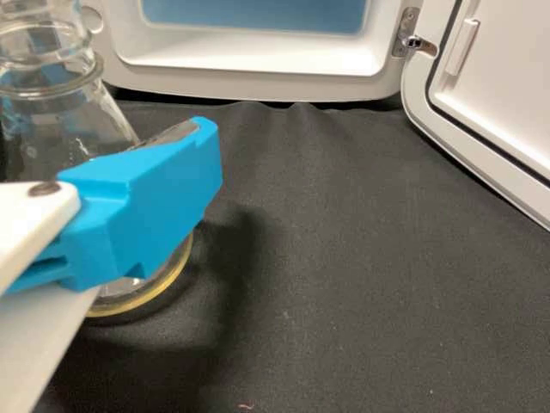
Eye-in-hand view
Pixel [148, 49] lies at roughly 12.3 inches from the camera.
Pixel [442, 385] is at a depth of 6.4 inches.
The depth of pixel [465, 239] is 8.8 inches.
The camera depth at pixel [368, 162] is 10.6 inches.
In camera coordinates, pixel [314, 185] has a depth of 9.8 inches.
Pixel [321, 237] sits 8.6 inches from the camera.
Measured point to point, pixel [321, 237] and pixel [465, 239] are 3.3 inches apart.
